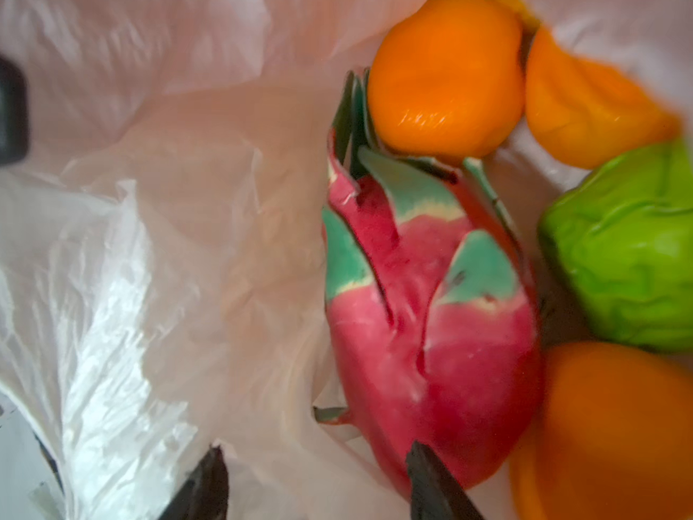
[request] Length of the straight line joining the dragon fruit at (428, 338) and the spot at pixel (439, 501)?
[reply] Roughly 1.8 in.
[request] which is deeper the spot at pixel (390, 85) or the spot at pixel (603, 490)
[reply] The spot at pixel (390, 85).
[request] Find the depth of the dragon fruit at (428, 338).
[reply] Roughly 4.4 in.
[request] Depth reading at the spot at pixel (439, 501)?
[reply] Roughly 2.9 in.
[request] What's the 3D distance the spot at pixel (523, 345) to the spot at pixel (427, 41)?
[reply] Roughly 5.1 in.
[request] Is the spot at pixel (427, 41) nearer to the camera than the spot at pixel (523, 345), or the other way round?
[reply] The spot at pixel (523, 345).
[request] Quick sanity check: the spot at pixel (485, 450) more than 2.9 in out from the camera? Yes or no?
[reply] Yes.
